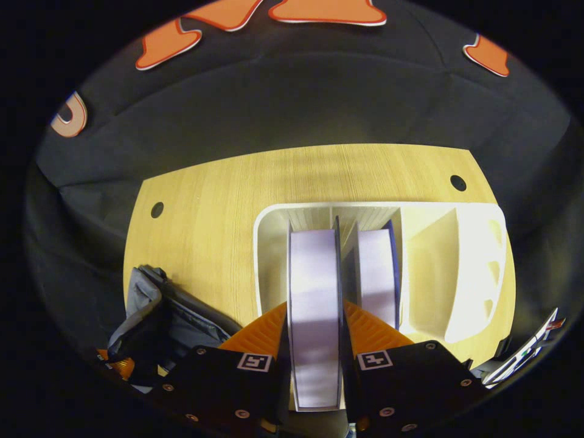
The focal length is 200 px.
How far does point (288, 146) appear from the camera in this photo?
44.9 cm

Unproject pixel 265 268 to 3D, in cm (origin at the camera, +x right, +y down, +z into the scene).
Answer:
(-3.2, 6.7, 22.6)

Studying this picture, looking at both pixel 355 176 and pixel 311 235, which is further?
pixel 355 176

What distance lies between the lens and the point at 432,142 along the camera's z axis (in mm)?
372

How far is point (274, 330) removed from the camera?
10.0cm

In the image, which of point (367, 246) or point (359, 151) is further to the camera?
point (359, 151)

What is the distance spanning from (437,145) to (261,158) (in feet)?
1.547

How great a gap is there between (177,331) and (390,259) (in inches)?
17.29

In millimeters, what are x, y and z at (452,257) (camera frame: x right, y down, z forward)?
(195, 52, 174)

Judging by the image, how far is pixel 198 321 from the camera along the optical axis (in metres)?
0.311

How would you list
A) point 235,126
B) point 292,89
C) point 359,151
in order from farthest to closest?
point 359,151
point 235,126
point 292,89

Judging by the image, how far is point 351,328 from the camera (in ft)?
0.316

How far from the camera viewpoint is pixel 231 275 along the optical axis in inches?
14.71

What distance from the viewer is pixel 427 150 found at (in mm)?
391

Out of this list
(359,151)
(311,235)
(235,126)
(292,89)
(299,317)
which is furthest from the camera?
(359,151)

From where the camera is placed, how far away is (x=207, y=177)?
18.97 inches

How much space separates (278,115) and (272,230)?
0.262 meters

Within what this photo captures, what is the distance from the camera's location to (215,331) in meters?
0.297

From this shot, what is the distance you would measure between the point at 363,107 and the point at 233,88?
0.240 meters

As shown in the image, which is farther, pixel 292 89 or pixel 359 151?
pixel 359 151

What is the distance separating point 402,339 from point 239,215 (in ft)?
1.306

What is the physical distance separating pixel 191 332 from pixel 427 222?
1.597 feet

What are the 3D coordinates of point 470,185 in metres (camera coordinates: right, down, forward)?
(0.453, -0.103, 0.336)
